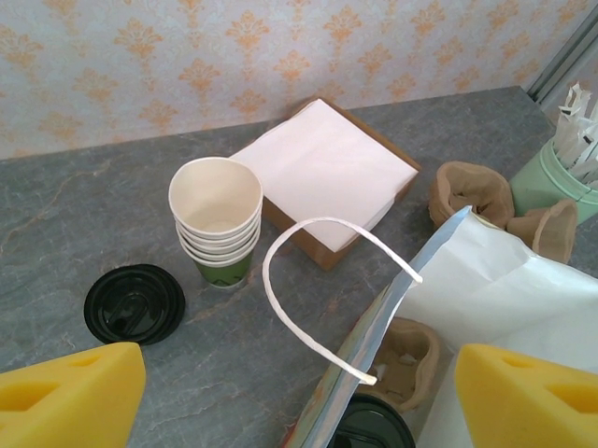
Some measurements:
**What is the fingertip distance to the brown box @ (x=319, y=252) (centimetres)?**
39.5

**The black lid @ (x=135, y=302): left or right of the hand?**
left

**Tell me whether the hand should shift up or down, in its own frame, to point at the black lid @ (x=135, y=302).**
down

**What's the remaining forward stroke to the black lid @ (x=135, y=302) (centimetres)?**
25.9

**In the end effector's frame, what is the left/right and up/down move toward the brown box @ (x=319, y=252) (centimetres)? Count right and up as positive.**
[2.6, -17.3]

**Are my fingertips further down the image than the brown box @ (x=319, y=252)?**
yes

